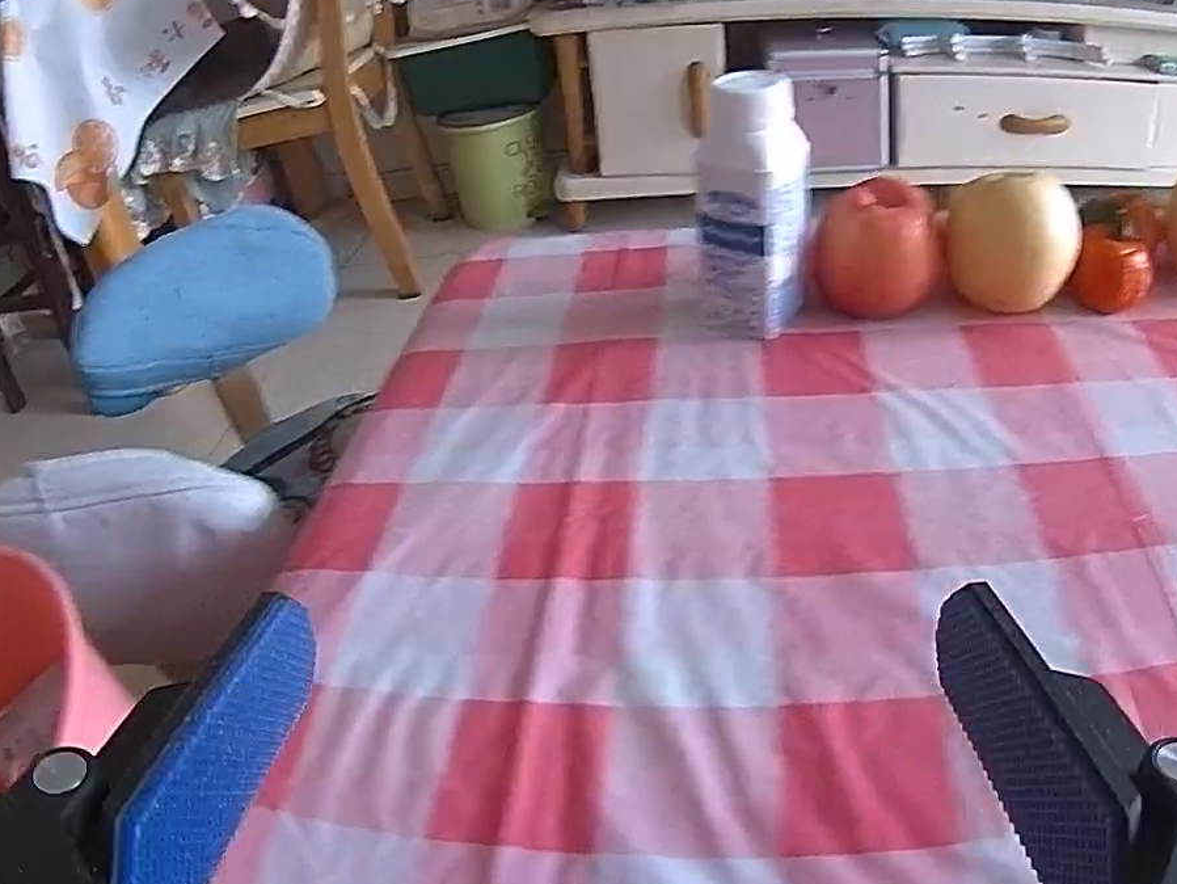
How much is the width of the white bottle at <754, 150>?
Approx. 5.5 centimeters.

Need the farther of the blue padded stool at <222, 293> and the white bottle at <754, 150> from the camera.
The blue padded stool.

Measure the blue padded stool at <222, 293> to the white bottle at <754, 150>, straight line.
Approx. 49.9 centimeters.

